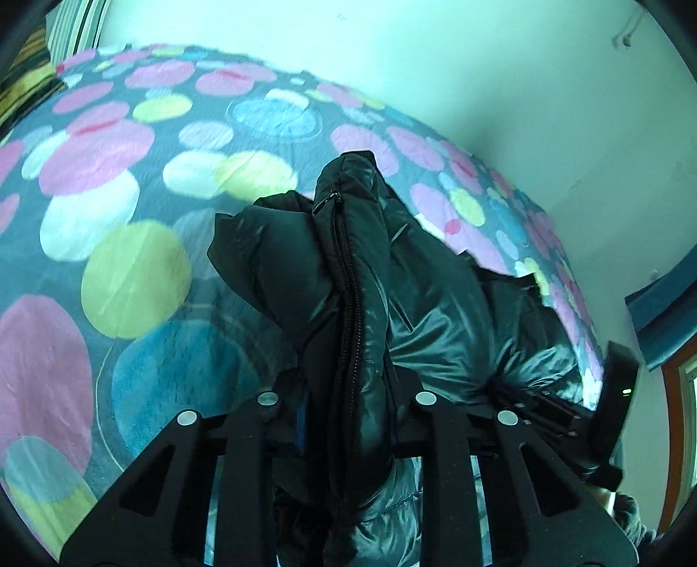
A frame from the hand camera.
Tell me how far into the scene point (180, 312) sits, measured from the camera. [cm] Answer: Approx. 16.3 cm
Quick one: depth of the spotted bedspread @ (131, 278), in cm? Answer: Approx. 15.5 cm
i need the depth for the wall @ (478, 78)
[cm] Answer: Approx. 55.3 cm
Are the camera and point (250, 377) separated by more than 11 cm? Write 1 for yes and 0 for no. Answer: 1
